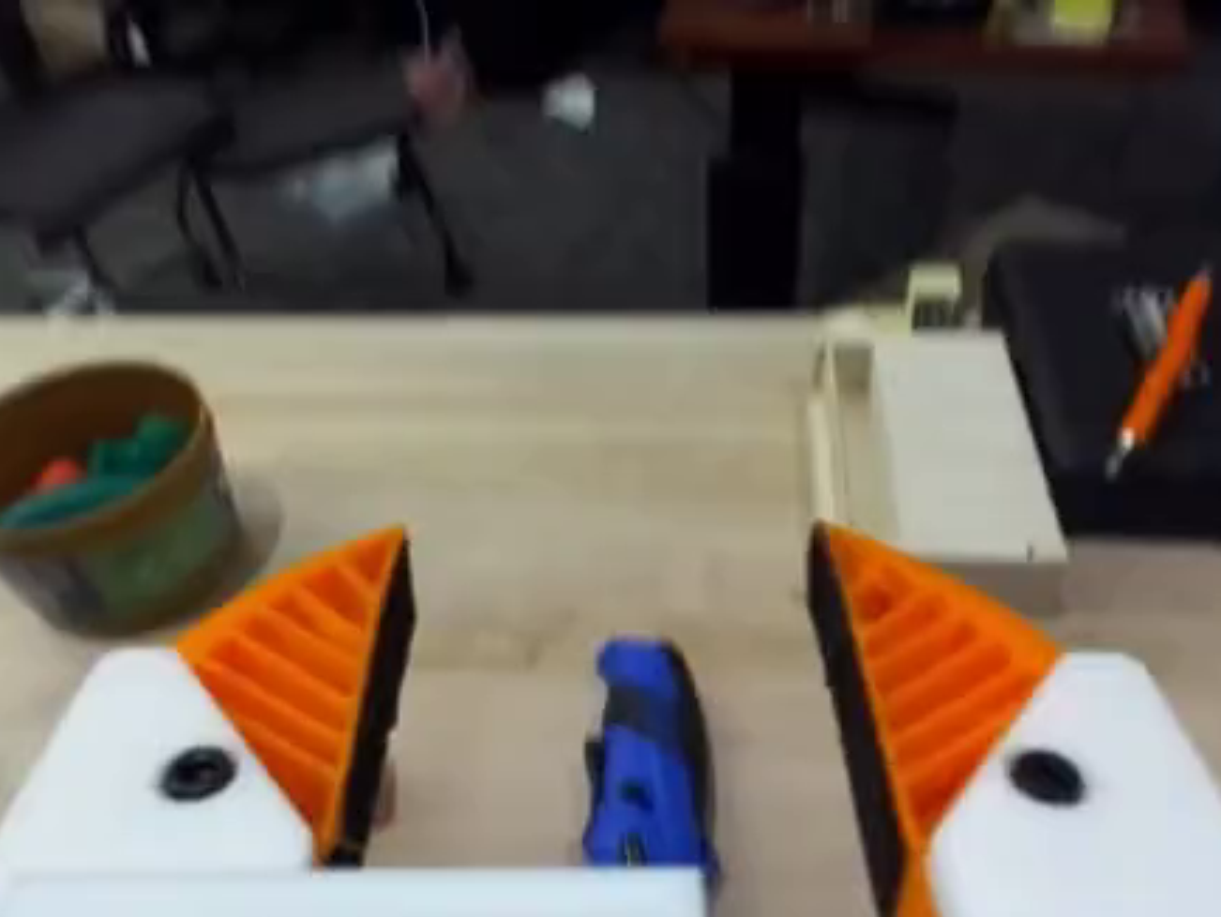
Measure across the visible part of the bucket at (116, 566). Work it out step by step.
Physical size ≈ 15.3 cm
Edge pixels: (51, 376), (118, 632)
Size in the image = √((118 - 51)² + (632 - 376)²) = 265 px
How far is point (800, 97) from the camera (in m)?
1.53
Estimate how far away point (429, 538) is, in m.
0.60
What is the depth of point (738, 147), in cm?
158.4
